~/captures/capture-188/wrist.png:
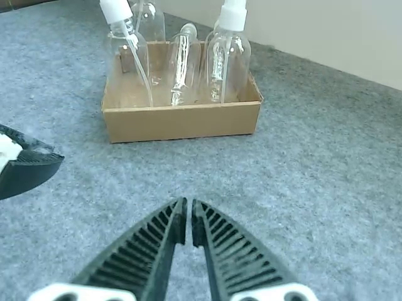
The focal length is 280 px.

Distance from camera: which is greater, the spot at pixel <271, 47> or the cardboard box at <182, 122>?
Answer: spot at pixel <271, 47>
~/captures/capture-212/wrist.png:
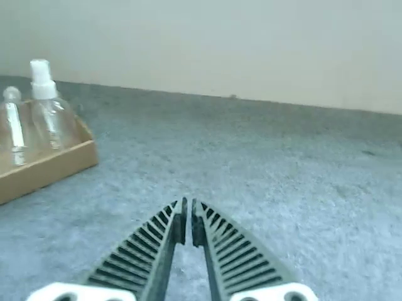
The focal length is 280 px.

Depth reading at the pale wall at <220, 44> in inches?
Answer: 19.0
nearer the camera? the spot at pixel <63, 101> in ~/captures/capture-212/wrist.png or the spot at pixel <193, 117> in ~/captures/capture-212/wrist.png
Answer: spot at pixel <63, 101> in ~/captures/capture-212/wrist.png
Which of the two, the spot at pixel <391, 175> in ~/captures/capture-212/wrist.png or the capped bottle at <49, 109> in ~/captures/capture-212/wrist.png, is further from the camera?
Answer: spot at pixel <391, 175> in ~/captures/capture-212/wrist.png
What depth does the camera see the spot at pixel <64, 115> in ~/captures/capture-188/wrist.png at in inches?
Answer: 12.4
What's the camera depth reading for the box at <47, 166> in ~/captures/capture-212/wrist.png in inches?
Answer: 13.4
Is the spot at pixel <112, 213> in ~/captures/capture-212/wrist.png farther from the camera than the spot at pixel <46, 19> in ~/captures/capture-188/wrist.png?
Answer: no
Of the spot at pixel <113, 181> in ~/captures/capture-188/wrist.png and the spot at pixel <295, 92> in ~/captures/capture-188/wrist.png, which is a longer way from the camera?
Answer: spot at pixel <295, 92> in ~/captures/capture-188/wrist.png
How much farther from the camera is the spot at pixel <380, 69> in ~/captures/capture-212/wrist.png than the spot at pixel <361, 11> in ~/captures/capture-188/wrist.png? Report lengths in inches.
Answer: 4.3
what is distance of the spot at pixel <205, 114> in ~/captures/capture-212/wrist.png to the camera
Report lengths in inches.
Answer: 19.6
